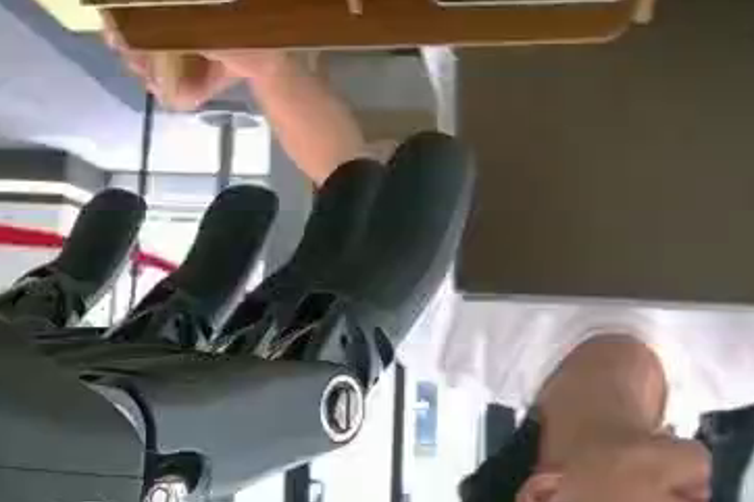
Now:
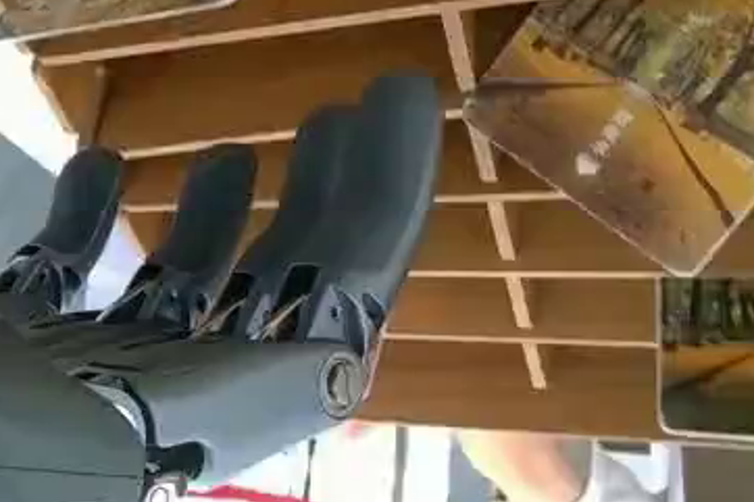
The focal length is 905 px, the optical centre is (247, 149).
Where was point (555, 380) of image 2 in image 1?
[367, 4]
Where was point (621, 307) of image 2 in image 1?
out of view
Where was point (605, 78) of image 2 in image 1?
out of view
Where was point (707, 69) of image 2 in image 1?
out of view
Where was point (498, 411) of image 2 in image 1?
[326, 32]
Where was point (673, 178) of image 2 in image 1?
out of view
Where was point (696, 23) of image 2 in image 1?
out of view
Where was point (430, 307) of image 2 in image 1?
out of view
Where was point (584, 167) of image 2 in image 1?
out of view
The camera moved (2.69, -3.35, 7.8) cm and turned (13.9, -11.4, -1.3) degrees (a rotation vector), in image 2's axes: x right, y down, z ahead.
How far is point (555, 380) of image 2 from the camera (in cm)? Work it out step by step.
In image 1: (367, 4)
Lens distortion: small
Corrected for the turn = (367, 4) rotated by (-13.9, 11.4, 1.3) degrees = (558, 229)
Parallax in y = 229 - 380 = -151 px
Pixels from centre = 229 - 149 = 80 px
Depth = (focal length * move down - pixels from centre * move ahead) / parallax = (905 * (-3.35) - 80 * 7.8) / (-151) = (-3031.75 - 624) / (-151) = -3655.75 / (-151) = 24.2 cm
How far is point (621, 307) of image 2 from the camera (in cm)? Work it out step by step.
In image 1: out of view, so can't triangulate
Estimated depth ~ 22.1 cm
